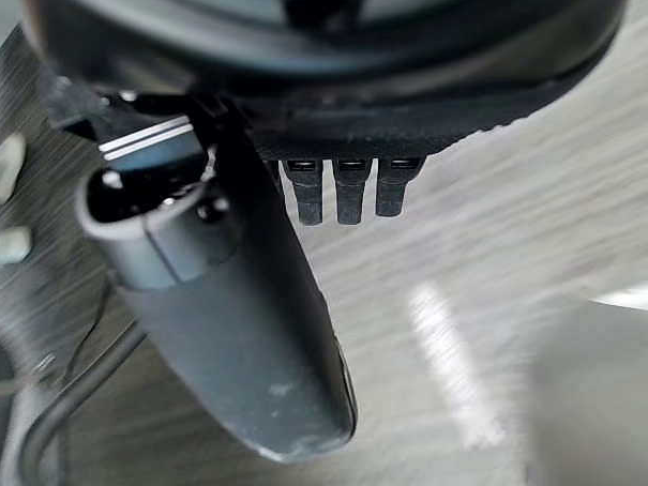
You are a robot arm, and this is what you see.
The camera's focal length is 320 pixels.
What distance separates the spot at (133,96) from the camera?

5.0 centimeters.

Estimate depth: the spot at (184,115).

5.2 centimeters.

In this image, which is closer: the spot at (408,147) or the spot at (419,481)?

The spot at (408,147).

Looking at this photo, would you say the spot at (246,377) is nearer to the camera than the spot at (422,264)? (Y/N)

Y.

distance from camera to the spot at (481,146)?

57.4 centimeters.

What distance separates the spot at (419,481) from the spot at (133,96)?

72.6 centimeters.

